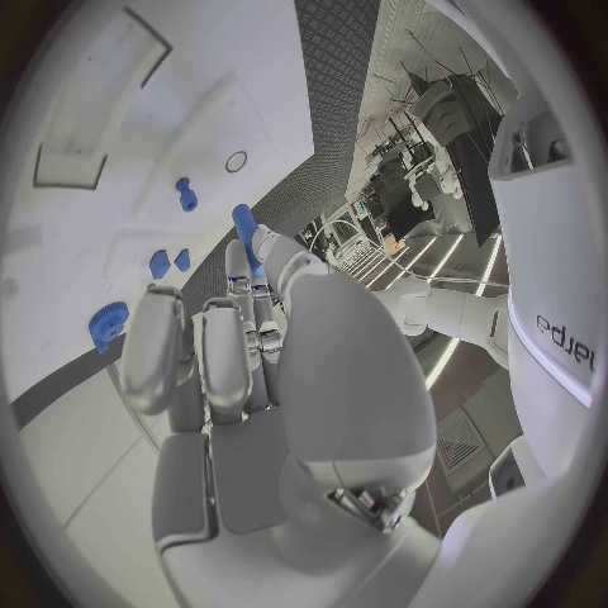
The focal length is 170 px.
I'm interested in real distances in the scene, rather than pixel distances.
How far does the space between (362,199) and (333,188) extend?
2.818m

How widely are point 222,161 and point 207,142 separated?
0.085 ft

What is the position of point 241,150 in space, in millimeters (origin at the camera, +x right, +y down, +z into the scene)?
(-49, -106, 119)

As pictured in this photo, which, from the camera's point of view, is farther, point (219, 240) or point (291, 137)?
point (219, 240)

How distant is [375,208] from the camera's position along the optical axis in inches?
101.12

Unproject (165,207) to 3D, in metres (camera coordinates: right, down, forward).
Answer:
(-0.112, -0.065, 0.109)

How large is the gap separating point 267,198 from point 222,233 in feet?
0.261

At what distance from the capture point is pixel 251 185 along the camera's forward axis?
6.85 inches

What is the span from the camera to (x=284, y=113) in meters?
0.111

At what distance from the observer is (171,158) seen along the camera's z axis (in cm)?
8.0

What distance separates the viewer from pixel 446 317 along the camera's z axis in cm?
30.1

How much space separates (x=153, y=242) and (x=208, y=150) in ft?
0.305

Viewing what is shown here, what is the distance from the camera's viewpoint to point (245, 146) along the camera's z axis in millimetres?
119

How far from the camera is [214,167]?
0.116 meters

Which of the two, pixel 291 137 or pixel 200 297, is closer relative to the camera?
pixel 291 137

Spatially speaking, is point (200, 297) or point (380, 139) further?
point (380, 139)

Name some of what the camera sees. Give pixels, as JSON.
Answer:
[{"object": "blue peg", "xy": [245, 224]}]

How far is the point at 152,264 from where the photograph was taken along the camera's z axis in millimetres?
142
